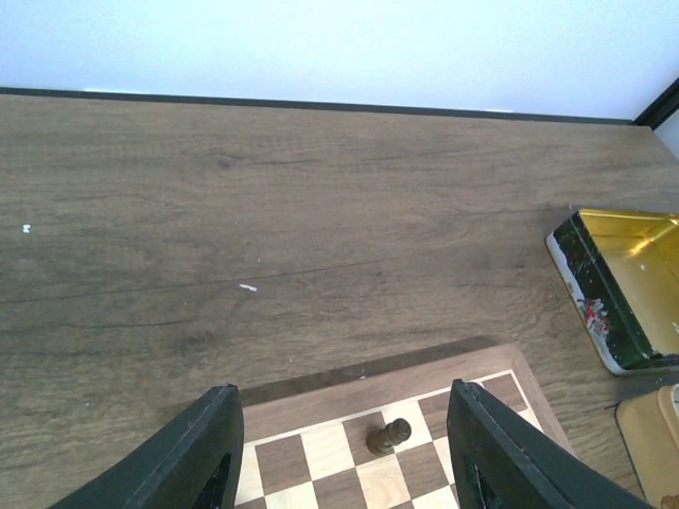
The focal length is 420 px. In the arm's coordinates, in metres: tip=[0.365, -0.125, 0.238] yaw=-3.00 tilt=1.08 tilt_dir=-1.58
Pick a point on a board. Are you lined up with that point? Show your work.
Board: at (316, 463)
Spot straight below the gripper: (262, 500)
Offset right in the picture ≈ 0.033 m
Offset up in the picture ≈ 0.022 m
Picture right, in the arm's axes = (cos(yaw), sin(yaw)) = (cos(-3.00), sin(-3.00)) = (-0.990, -0.141)
Picture up, in the arm's axes = (-sin(yaw), cos(yaw)) = (0.141, -0.990)
Move = offset right · picture right + offset up · picture up = 0.033 · (-0.990, -0.141) + 0.022 · (0.141, -0.990) = (-0.030, -0.026) m
Goal = tip + move = (0.365, -0.125) + (-0.030, -0.026) = (0.335, -0.151) m
Distance to move = √((-0.030)² + (-0.026)²) = 0.040 m
Lined up (within 0.02 m)? 0.040 ≥ 0.02, so no
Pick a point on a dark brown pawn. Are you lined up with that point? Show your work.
Dark brown pawn: at (380, 440)
Spot straight below the gripper: (262, 500)
Offset right in the picture ≈ 0.073 m
Offset up in the picture ≈ 0.034 m
Picture right, in the arm's axes = (cos(yaw), sin(yaw)) = (cos(-3.00), sin(-3.00)) = (-0.990, -0.141)
Picture up, in the arm's axes = (-sin(yaw), cos(yaw)) = (0.141, -0.990)
Move = offset right · picture right + offset up · picture up = 0.073 · (-0.990, -0.141) + 0.034 · (0.141, -0.990) = (-0.067, -0.044) m
Goal = tip + move = (0.365, -0.125) + (-0.067, -0.044) = (0.298, -0.169) m
Distance to move = √((-0.067)² + (-0.044)²) = 0.080 m
Lined up (within 0.02 m)? 0.080 ≥ 0.02, so no
